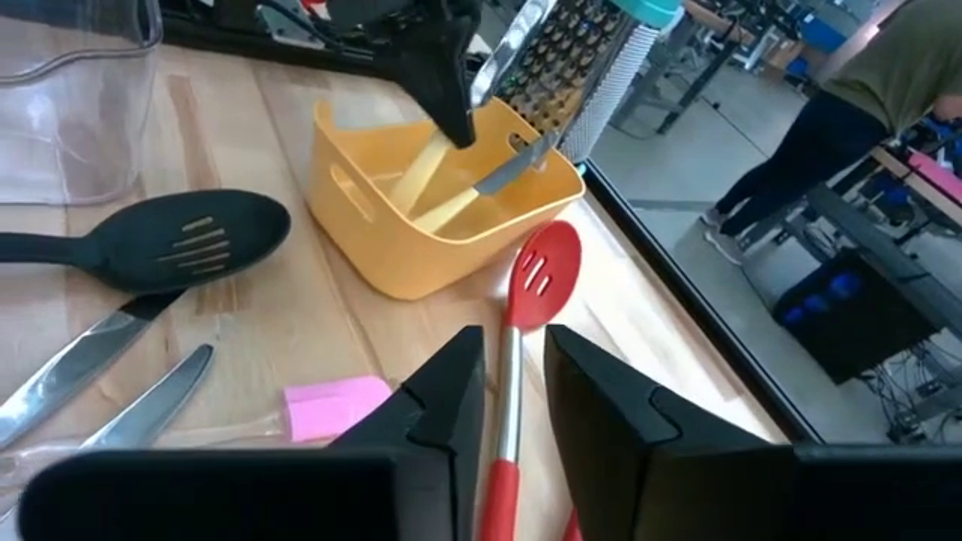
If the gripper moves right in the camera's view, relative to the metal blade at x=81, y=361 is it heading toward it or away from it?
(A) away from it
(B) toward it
(A)
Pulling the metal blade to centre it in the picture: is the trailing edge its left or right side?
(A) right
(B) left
(B)
